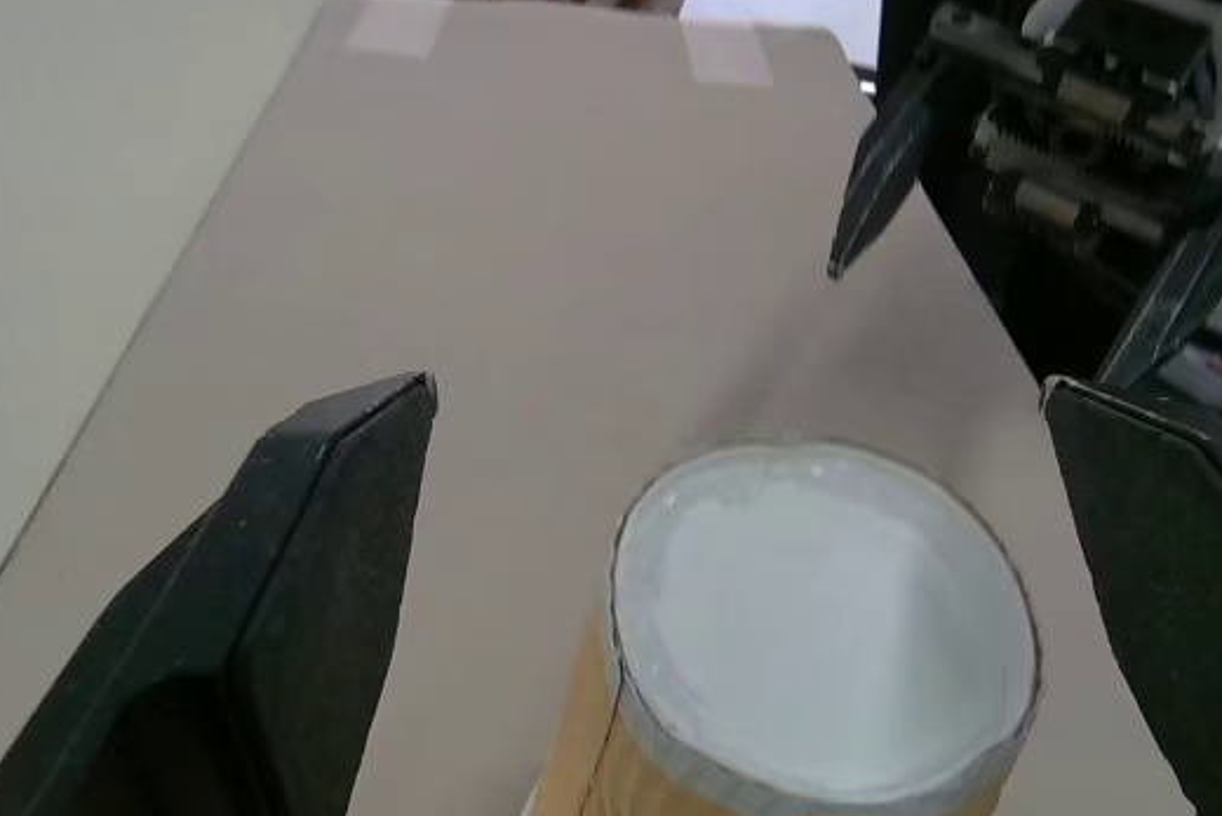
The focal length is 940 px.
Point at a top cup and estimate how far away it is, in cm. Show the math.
Pixel: (814, 685)
Endpoints: (601, 640), (1007, 776)
Span in the image = sqrt((1007 - 601)**2 + (776 - 640)**2) = 428 px
True span ~ 5.0 cm
Depth = focal length * true span / span in the image = 940 * 5.0 / 428 = 11.0 cm
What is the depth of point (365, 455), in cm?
8.1
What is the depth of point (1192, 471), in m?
0.077
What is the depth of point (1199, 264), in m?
0.210
